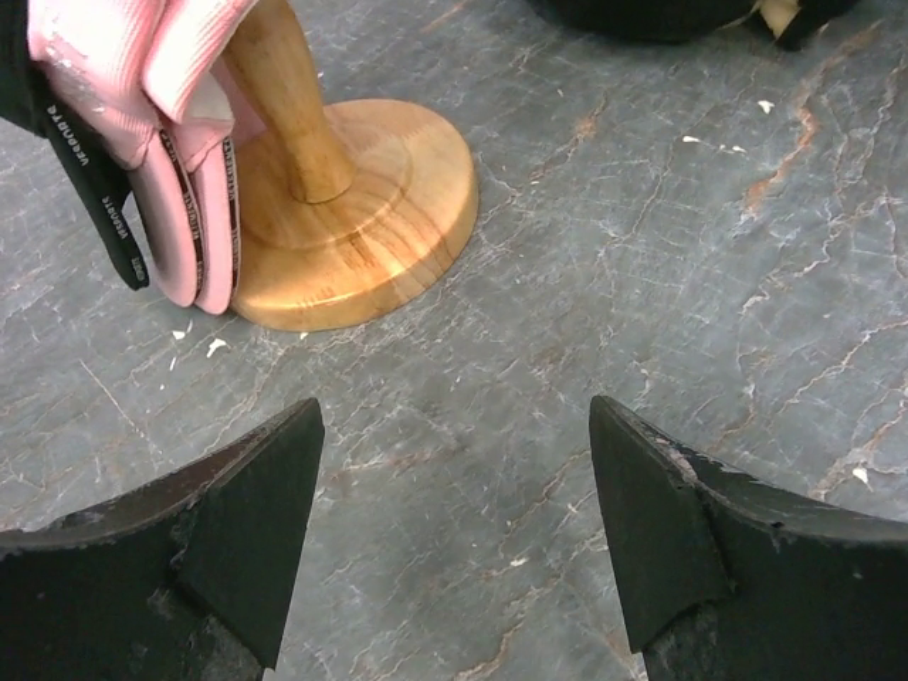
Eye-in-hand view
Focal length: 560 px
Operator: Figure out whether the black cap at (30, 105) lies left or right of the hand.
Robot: left
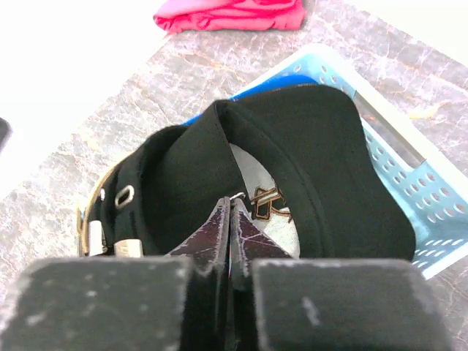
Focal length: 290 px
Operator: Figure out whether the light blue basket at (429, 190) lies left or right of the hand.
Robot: right
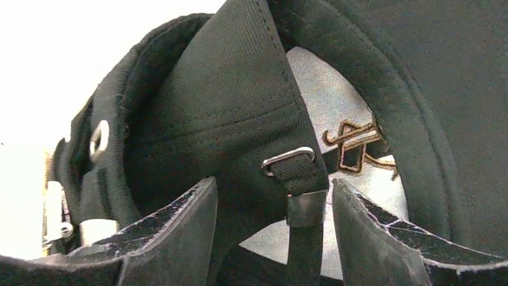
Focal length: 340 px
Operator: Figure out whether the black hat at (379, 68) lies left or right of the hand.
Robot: right
